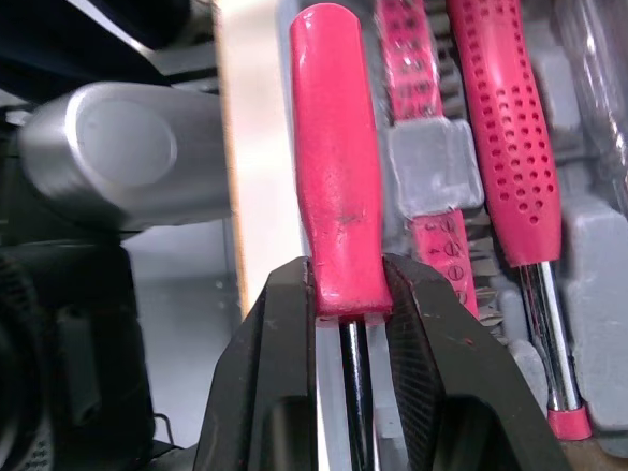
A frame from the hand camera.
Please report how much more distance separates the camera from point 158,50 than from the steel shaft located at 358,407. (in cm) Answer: 81.8 centimetres
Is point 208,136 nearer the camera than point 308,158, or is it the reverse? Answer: point 308,158
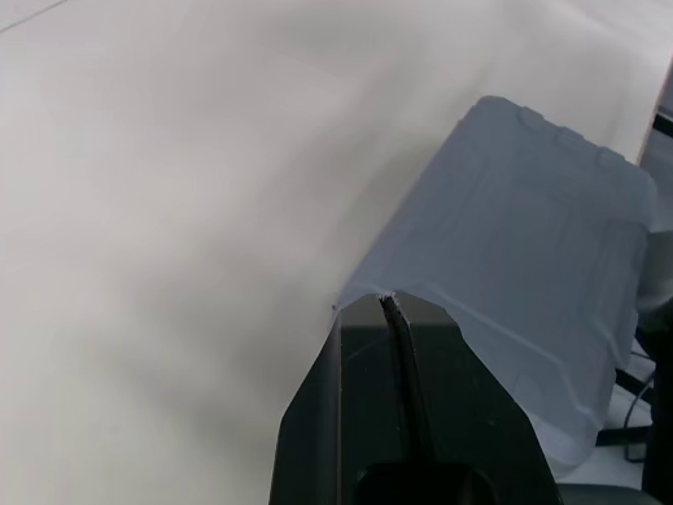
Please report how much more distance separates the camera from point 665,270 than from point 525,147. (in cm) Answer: 14.4 centimetres
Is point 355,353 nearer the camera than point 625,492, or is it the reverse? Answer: point 355,353
